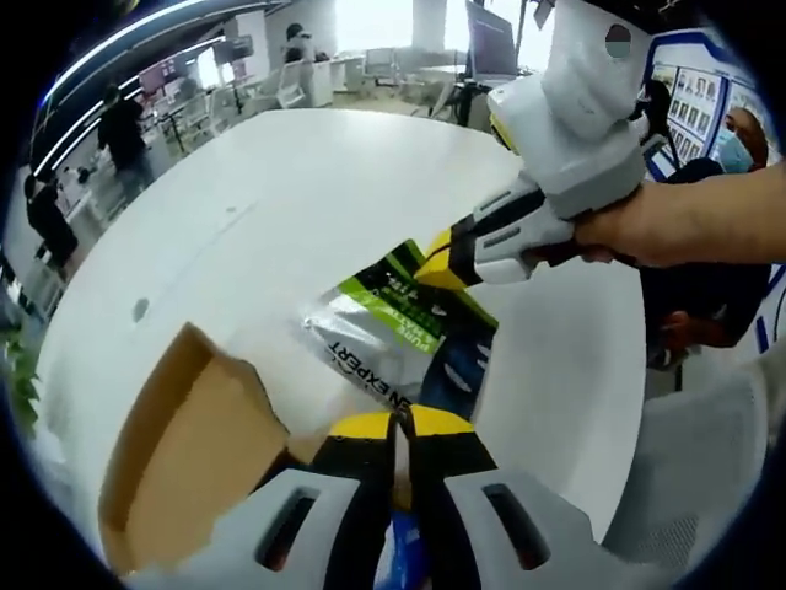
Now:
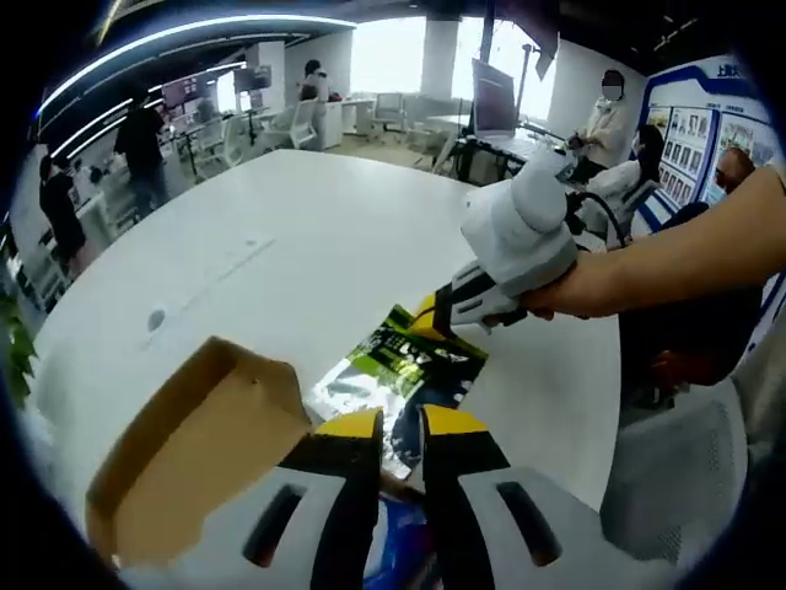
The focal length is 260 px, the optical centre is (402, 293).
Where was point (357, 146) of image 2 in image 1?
[349, 103]
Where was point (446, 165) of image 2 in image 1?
[443, 114]
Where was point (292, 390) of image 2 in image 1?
[258, 387]
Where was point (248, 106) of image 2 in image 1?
[231, 77]
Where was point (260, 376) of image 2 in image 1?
[232, 371]
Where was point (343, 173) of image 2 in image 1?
[331, 126]
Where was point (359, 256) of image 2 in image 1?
[350, 209]
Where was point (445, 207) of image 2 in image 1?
[445, 151]
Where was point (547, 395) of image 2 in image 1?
[571, 363]
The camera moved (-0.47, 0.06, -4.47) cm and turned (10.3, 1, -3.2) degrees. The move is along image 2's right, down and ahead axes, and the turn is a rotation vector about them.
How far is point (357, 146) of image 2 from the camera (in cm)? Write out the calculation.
In image 1: (349, 103)
Lens distortion: too large to triangulate
Estimated depth ≈ 358.4 cm
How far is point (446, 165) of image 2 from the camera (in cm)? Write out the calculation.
In image 1: (443, 114)
Lens distortion: too large to triangulate
Estimated depth ≈ 217.1 cm
